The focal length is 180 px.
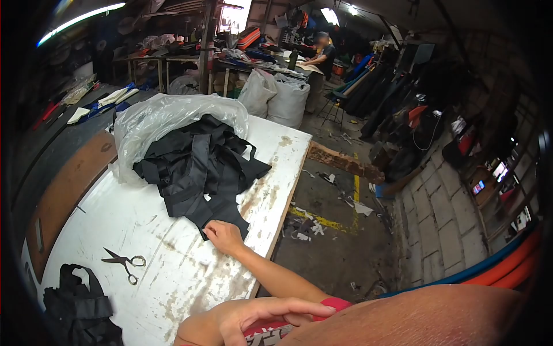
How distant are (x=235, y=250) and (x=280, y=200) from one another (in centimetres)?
26.0

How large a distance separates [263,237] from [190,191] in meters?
0.268

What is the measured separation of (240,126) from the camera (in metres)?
0.712

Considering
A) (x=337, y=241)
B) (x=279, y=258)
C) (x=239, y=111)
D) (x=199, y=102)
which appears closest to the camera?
(x=199, y=102)

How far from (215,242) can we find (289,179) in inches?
15.21

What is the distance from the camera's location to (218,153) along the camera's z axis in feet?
2.074

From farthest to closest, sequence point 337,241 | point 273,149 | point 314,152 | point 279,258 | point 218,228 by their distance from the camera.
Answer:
point 337,241 > point 279,258 > point 314,152 > point 273,149 > point 218,228

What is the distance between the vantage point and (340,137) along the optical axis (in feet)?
8.586

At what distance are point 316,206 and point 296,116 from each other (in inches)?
34.96

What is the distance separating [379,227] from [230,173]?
5.495 feet

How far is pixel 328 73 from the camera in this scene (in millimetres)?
2420

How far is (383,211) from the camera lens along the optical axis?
174.6 centimetres

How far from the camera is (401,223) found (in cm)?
154.3

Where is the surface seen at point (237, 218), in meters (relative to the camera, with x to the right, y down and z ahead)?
(-0.129, 0.132, 0.535)

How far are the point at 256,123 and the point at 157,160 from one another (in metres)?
0.546

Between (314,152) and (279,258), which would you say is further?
(279,258)

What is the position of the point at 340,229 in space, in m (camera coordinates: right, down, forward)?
(0.573, 0.495, 1.530)

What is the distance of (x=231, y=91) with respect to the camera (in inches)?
80.17

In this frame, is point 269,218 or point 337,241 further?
point 337,241

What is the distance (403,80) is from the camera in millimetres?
1967

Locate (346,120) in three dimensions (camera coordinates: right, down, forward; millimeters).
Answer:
(1273, -1051, 3066)

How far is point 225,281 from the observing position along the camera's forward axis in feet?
1.332

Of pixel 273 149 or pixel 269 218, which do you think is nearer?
pixel 269 218
